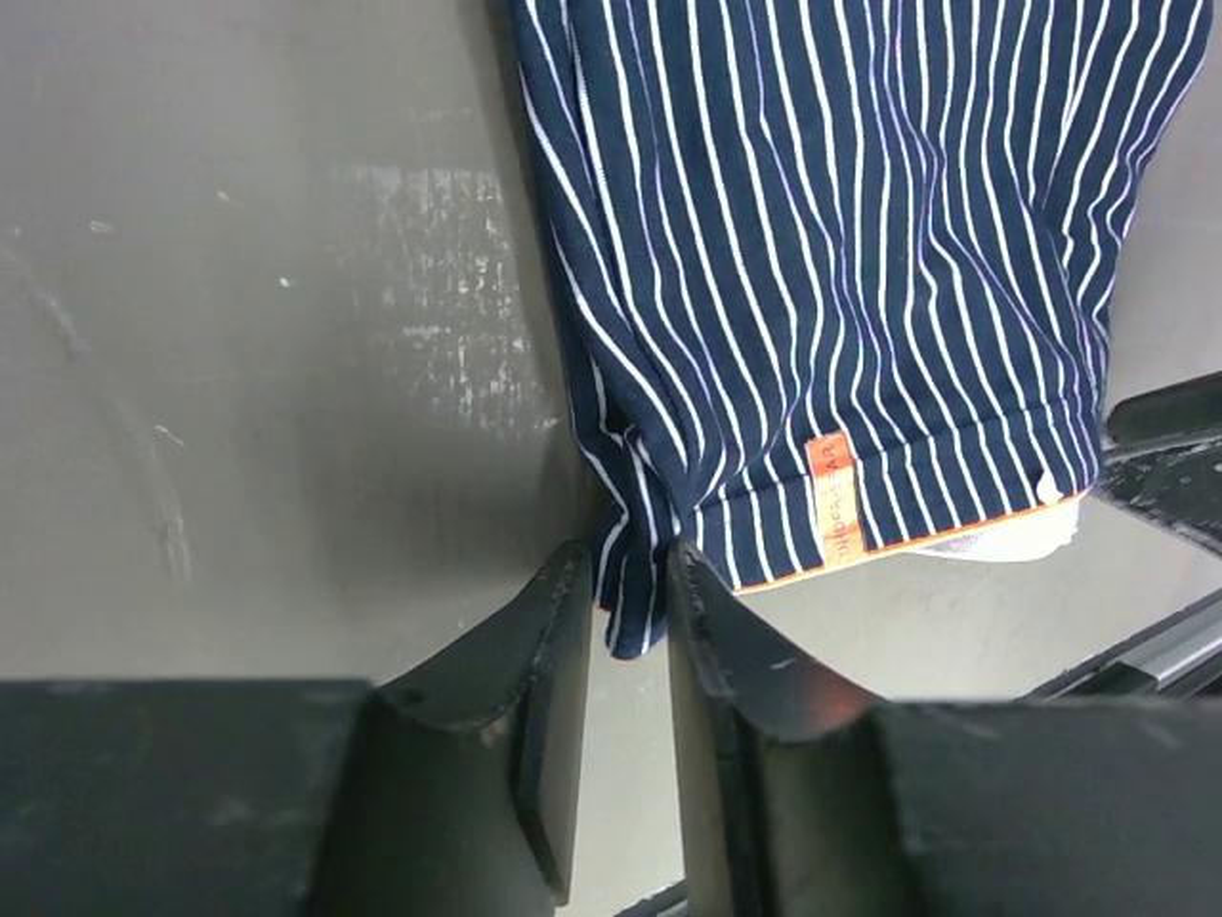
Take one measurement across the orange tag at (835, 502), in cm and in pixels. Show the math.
True span ≈ 2.8 cm
Edge pixels: (826, 436), (844, 564)
Span in pixels = √((844 − 826)² + (564 − 436)²) = 129 px
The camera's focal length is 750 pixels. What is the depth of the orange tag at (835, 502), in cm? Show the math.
Depth = focal length × true span ÷ span in pixels = 750 × 2.8 ÷ 129 = 16.3 cm
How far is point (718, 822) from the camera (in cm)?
5.7
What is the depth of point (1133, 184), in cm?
17.6
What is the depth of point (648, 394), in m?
0.134
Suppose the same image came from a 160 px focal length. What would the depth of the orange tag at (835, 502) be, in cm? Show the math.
Depth = focal length × true span ÷ span in pixels = 160 × 2.8 ÷ 129 = 3.5 cm
